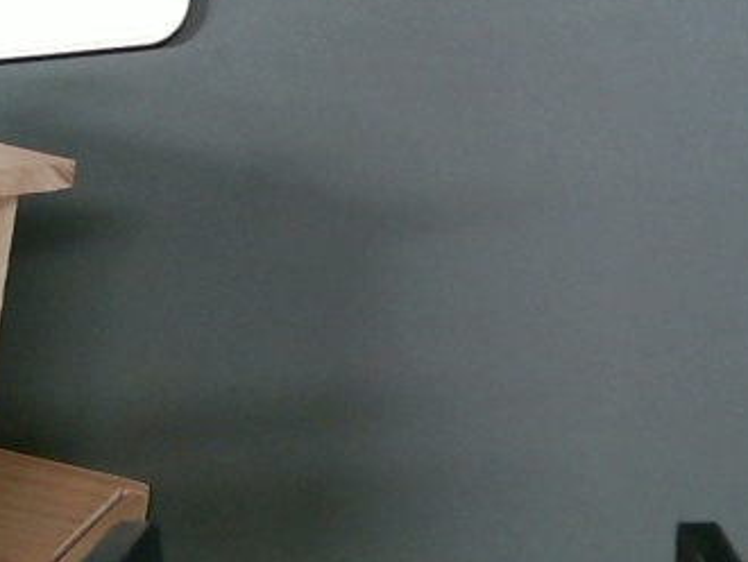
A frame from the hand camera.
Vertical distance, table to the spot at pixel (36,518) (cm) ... 7.4
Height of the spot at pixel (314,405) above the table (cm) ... 0.0
